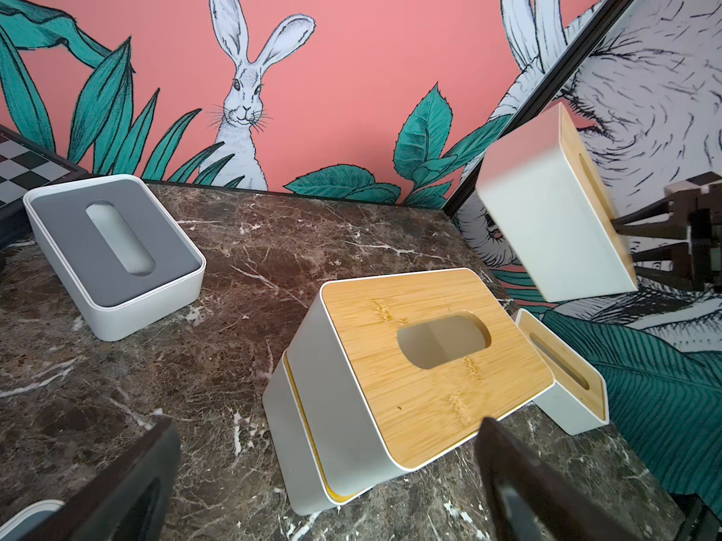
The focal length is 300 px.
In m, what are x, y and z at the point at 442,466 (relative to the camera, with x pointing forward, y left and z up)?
(0.408, -0.100, -0.233)

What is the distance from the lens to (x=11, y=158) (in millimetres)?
322

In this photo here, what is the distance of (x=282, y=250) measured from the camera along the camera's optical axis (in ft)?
1.653

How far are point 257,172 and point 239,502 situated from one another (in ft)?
1.647

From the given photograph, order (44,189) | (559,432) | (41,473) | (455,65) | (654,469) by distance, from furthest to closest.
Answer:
(654,469), (455,65), (559,432), (44,189), (41,473)

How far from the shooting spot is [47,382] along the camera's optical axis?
0.252m

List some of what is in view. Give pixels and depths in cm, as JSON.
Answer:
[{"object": "bamboo-lidded box", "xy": [428, 360], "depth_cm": 24.6}]

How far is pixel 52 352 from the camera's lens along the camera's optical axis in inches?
10.48

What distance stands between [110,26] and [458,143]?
712 mm

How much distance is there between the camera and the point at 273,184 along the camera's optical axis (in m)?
0.618

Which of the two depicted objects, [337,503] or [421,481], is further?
[421,481]

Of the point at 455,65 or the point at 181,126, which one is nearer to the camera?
the point at 181,126

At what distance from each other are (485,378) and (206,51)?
513 mm

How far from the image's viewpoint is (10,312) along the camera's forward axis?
26.6 cm

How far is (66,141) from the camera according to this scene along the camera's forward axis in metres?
0.391

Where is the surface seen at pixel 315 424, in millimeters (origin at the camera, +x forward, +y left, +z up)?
(245, 38, -116)

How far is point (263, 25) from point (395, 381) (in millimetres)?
481

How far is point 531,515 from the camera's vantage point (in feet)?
0.284
